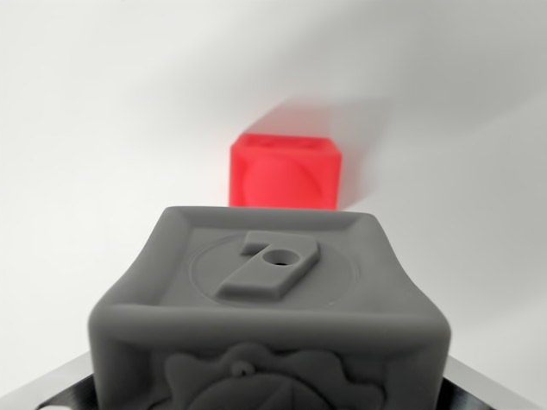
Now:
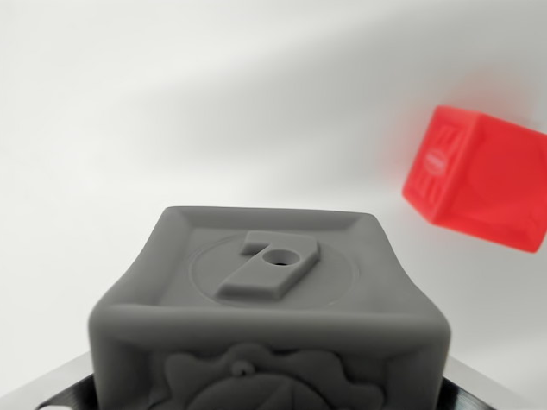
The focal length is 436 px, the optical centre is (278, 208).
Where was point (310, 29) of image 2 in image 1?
[101, 95]
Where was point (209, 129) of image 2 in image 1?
[44, 201]
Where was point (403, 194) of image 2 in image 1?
hidden
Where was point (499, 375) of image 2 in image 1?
hidden
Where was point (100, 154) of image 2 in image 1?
out of view
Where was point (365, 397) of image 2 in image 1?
on the gripper
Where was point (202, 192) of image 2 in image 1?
[57, 257]
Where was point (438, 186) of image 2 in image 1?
hidden
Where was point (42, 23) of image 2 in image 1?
out of view
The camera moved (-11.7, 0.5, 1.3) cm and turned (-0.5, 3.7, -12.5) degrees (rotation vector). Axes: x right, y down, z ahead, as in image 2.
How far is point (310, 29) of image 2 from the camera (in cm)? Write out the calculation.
Match in image 1: (101, 95)
Lens distortion: small
Without the rotation = (101, 95) rotated by (0.5, -3.7, 12.5) degrees = (97, 48)
Disparity in x = 97 − 310 = -213 px
Pixels from centre = 97 − 278 = -181 px
Depth = (focal length × move right − pixels from centre × move ahead) / disparity = (436 × (-11.7) − (-181) × 1.3) / (-213) = (-5101.2 − (-235.3)) / (-213) = -4865.9 / (-213) = 22.8 cm
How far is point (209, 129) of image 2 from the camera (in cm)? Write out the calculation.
Match in image 1: (44, 201)
Lens distortion: small
Without the rotation = (44, 201) rotated by (0.5, -3.7, 12.5) degrees = (14, 141)
Disparity in x = 14 − 209 = -195 px
Pixels from centre = 14 − 278 = -264 px
Depth = (focal length × move right − pixels from centre × move ahead) / disparity = (436 × (-11.7) − (-264) × 1.3) / (-195) = (-5101.2 − (-343.2)) / (-195) = -4758 / (-195) = 24.4 cm
